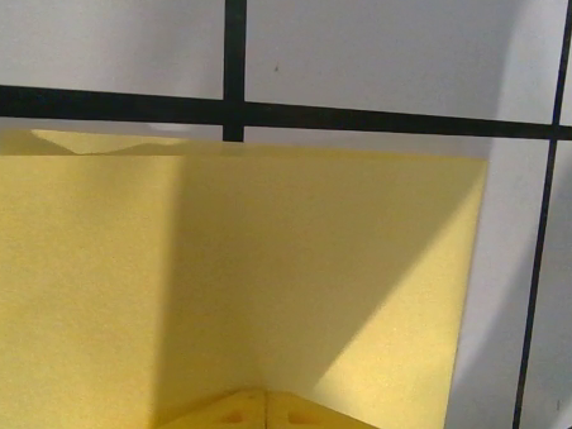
How distant is point x=203, y=257 from point x=373, y=72 in cm? Reply in plain English.
The Euclidean distance from point x=373, y=72 to point x=203, y=257 measures 4.9 cm.
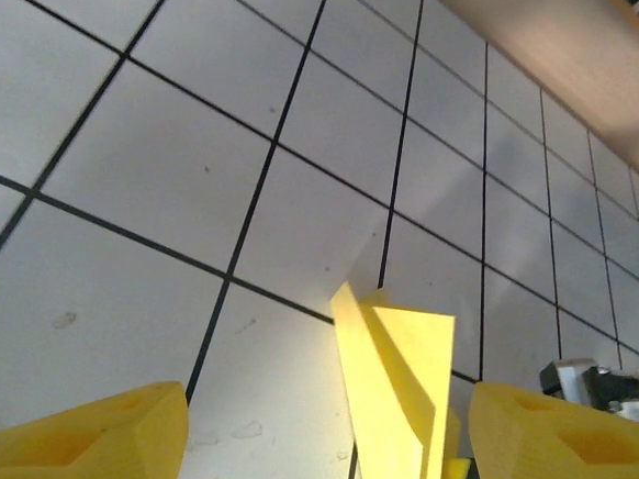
How distant is point x=367, y=106 from point x=573, y=425 in cm? Reply in plain English.
The Euclidean distance from point x=573, y=425 to point x=367, y=106 measures 31.0 cm.
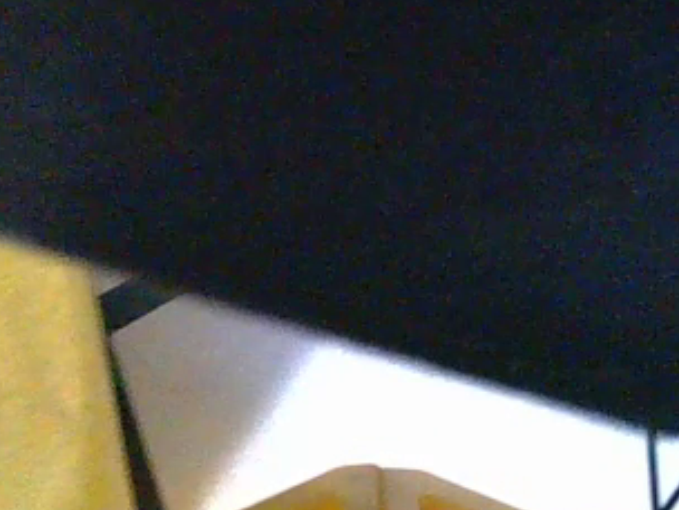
How distant is point x=438, y=144 from point x=606, y=334 in cm? Reply in plain English.
The Euclidean distance from point x=606, y=334 to point x=438, y=144 measures 1.0 cm.
